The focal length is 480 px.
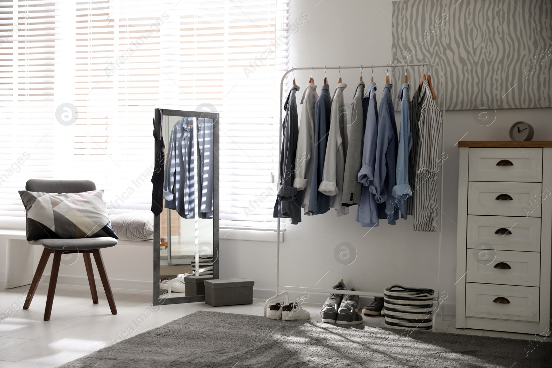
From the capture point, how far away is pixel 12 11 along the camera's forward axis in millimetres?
4039

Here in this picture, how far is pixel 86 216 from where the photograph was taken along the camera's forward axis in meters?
3.01

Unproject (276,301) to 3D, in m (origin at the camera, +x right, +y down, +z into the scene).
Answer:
(0.00, 0.78, 3.17)

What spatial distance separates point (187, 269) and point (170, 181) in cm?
63

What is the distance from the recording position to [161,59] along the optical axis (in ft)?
12.3

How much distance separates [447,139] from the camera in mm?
3137

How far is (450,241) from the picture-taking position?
3155 millimetres

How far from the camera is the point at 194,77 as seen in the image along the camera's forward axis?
3666 mm

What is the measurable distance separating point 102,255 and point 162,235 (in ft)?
2.71

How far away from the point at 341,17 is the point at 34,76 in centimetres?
258

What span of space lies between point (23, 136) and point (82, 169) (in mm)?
620

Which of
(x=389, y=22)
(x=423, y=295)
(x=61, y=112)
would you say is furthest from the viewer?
(x=61, y=112)

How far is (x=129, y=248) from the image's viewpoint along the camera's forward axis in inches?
148

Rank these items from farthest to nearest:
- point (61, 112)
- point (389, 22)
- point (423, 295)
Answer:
point (61, 112) > point (389, 22) > point (423, 295)

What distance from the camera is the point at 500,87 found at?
304cm

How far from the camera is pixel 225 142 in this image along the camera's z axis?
142 inches

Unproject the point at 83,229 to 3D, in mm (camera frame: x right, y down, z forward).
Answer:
(-1197, 285, 2964)

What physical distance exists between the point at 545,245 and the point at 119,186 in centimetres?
300

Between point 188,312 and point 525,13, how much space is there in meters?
2.86

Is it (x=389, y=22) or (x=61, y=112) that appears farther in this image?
(x=61, y=112)

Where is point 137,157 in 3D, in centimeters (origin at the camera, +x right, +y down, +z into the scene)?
(-110, -21, 378)

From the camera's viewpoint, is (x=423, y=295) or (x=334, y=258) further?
(x=334, y=258)

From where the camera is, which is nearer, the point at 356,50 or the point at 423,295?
the point at 423,295
